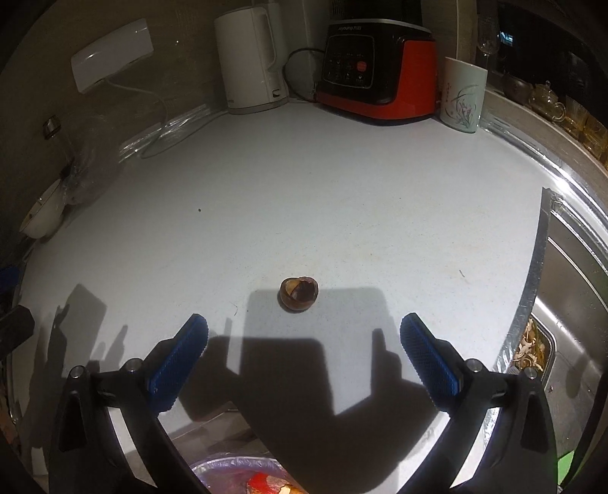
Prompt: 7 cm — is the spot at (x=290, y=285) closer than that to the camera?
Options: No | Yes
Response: No

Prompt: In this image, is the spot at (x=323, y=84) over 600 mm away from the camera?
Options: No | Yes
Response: No

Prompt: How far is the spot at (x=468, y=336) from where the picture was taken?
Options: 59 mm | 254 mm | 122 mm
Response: 122 mm

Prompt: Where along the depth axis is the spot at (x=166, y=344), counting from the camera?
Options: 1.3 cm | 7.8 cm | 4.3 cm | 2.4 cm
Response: 7.8 cm

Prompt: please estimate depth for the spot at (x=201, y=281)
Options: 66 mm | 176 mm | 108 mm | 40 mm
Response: 176 mm

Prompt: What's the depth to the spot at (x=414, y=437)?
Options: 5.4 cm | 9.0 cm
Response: 9.0 cm

